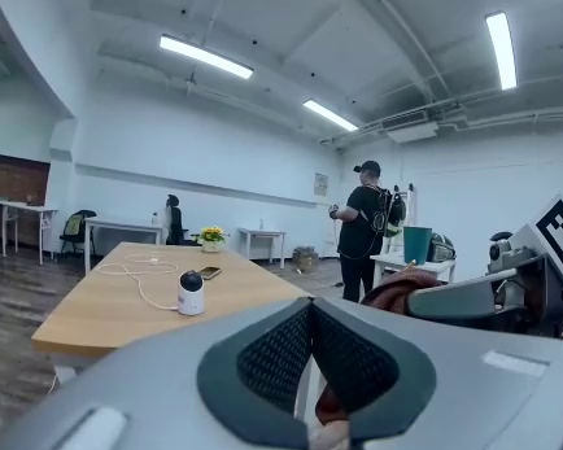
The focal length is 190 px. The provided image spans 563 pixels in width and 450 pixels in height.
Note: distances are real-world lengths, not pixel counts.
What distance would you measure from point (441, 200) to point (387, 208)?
2295 millimetres

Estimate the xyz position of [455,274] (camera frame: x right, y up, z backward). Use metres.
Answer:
(2.984, -0.958, -2.606)

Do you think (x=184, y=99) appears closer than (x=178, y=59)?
No

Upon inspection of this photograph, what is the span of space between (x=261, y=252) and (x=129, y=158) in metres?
2.974

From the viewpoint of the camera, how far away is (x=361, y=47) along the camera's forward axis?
192.6cm

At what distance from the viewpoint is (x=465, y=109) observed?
1.843m

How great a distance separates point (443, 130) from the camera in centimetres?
276.0

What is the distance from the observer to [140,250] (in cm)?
110.1

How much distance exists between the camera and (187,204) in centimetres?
339.0

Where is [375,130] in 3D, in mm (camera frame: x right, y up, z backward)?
(1947, 1982, -3496)

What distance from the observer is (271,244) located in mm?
4245

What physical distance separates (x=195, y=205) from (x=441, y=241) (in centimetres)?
362.7

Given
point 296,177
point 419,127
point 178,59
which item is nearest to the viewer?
point 178,59

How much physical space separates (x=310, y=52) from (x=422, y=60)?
1690 millimetres

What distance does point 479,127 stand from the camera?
6.438 feet

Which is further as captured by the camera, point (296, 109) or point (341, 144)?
point (341, 144)

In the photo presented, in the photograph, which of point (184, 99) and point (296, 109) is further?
point (296, 109)

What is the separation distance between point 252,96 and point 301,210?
2701 millimetres

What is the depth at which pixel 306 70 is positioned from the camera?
2603mm

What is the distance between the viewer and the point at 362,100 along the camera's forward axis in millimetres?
3100

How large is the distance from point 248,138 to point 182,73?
169.4 cm

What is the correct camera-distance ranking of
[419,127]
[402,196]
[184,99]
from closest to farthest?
[419,127] → [184,99] → [402,196]

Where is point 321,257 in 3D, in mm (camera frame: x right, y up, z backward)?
(1029, -871, -5086)
